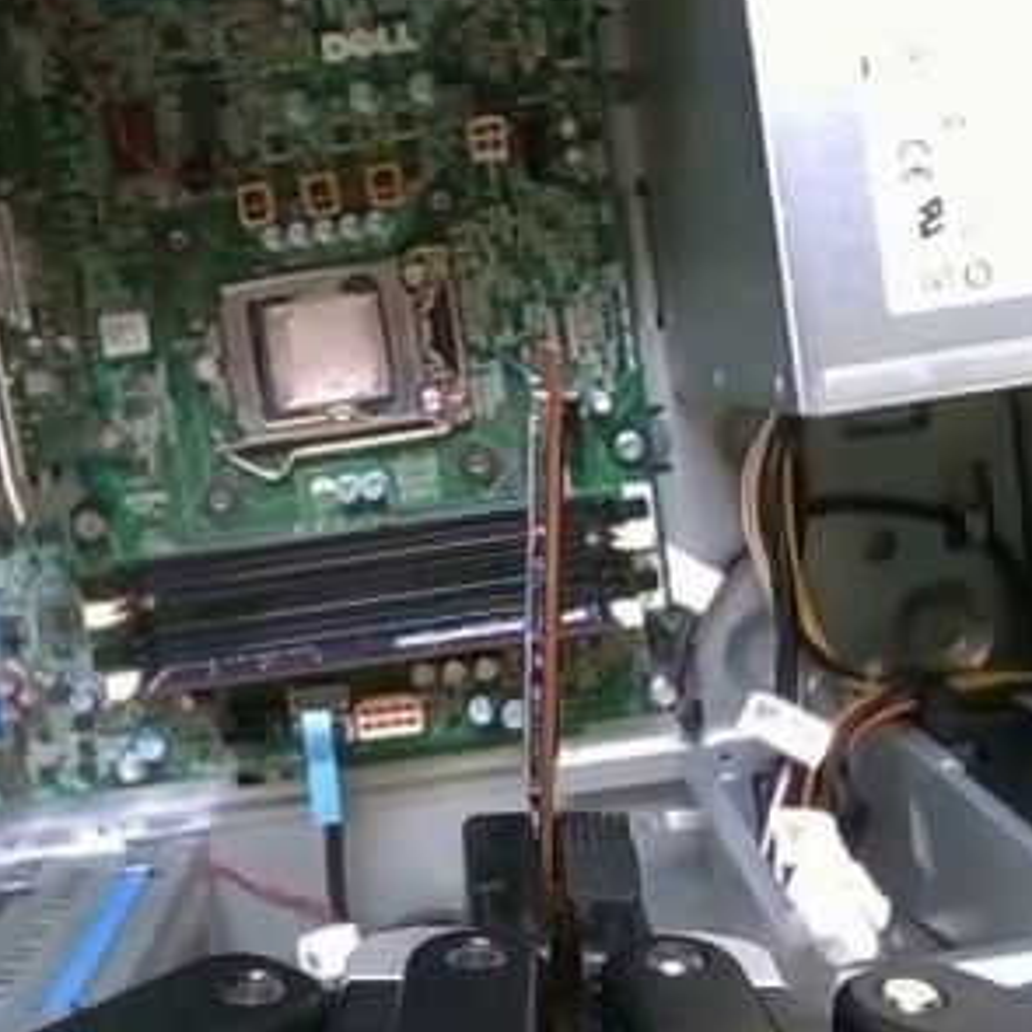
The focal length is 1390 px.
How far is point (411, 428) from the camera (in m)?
0.394
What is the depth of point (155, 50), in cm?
38.9
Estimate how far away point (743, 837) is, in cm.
33.2
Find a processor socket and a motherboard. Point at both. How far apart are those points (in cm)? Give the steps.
Processor socket: at (337, 351), depth ~ 39.1 cm
Motherboard: at (166, 285), depth ~ 39.5 cm
Offset in the image plane ~ 5.3 cm
Depth offset = 39.5 - 39.1 = 0.4 cm
Distance = sqrt(offset in the image plane**2 + depth offset**2) = sqrt(5.3**2 + 0.4**2) = 5.3 cm
